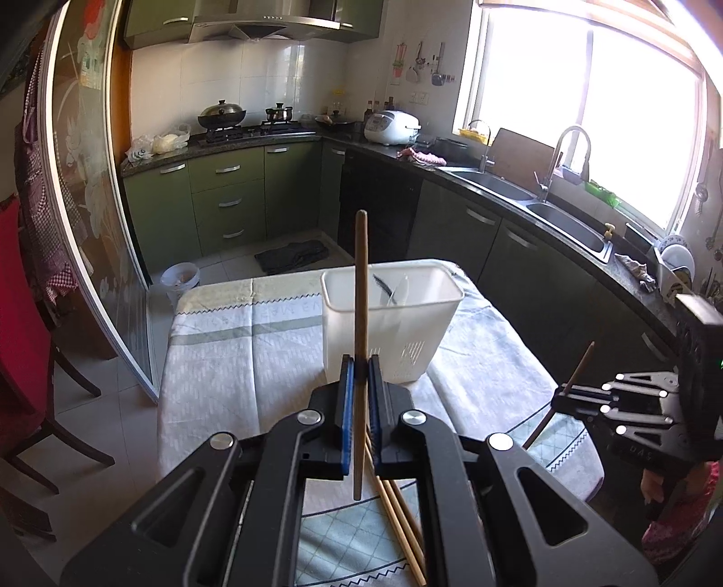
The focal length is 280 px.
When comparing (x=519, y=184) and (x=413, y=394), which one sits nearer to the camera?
(x=413, y=394)

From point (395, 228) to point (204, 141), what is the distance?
4.361ft

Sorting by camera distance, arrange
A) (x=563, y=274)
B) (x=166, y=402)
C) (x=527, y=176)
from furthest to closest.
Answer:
(x=527, y=176)
(x=563, y=274)
(x=166, y=402)

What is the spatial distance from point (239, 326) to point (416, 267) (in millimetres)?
291

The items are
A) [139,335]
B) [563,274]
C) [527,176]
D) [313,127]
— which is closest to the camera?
[563,274]

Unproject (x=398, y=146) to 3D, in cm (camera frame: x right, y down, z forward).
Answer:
(23.1, -87.3, 144.4)

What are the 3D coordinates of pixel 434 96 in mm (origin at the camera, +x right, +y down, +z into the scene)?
(486, -1277, 1401)

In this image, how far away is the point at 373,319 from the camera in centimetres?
26.0

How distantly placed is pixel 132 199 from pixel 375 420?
5.637 feet

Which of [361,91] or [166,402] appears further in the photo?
[361,91]

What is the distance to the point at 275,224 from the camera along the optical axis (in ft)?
5.946

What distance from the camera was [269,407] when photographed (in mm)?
320

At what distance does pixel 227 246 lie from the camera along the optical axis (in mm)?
1690

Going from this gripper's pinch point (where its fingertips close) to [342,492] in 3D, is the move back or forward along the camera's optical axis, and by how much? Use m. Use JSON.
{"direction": "forward", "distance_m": 0.119}

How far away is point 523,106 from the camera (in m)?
1.077

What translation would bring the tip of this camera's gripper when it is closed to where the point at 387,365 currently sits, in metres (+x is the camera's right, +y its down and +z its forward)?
(0.034, 0.048, 0.194)

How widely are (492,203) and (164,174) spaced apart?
63.12 inches

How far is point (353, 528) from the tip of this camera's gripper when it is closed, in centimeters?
22.7

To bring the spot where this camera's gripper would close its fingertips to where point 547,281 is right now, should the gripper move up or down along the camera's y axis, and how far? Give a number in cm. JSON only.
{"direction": "up", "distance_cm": 8.4}

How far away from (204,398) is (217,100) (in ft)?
6.740

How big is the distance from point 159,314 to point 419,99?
6.927ft

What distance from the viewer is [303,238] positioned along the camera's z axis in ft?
6.565

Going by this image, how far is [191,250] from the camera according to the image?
5.043 ft

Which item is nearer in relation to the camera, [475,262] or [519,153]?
[475,262]

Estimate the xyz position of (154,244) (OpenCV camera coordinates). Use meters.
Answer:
(-1.249, -0.314, 1.341)

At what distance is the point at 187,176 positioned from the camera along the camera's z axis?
4.081 feet

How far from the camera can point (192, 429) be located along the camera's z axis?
0.897 feet
